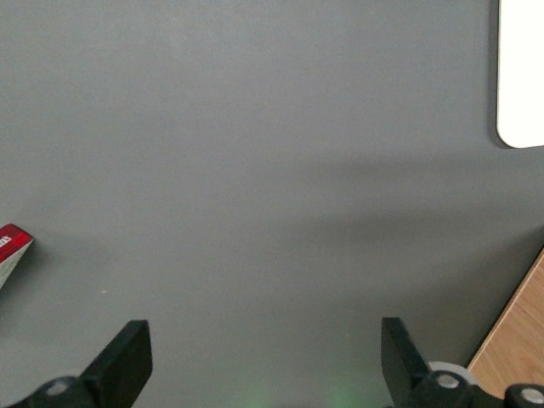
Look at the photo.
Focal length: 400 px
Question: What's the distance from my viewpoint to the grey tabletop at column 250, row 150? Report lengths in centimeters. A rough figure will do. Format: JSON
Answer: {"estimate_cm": 54}

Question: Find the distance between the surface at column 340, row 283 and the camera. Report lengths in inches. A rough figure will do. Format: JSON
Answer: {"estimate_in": 24}

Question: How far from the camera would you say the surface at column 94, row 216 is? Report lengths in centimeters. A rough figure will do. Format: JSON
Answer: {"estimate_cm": 59}

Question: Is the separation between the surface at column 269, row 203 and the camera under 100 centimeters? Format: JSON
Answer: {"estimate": true}

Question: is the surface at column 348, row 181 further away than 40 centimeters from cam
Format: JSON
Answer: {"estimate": true}

